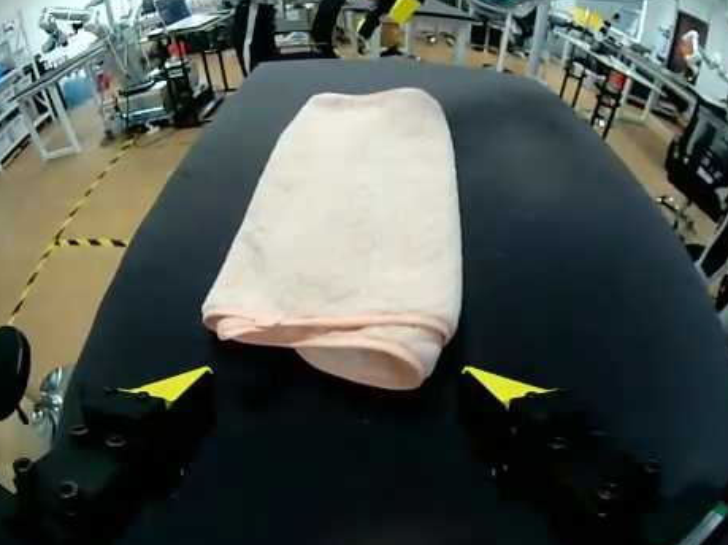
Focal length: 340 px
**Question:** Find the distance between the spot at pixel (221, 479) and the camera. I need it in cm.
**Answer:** 16.2 centimetres.

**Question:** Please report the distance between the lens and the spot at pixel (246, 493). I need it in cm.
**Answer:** 15.9 centimetres.

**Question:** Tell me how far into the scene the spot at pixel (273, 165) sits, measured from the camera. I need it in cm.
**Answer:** 30.8 centimetres.

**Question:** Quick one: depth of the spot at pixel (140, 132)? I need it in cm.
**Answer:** 185.4 centimetres.

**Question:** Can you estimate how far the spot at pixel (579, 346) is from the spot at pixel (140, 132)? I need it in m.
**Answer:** 2.614 metres.

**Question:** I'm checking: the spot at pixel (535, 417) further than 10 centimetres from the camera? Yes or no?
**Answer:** No.

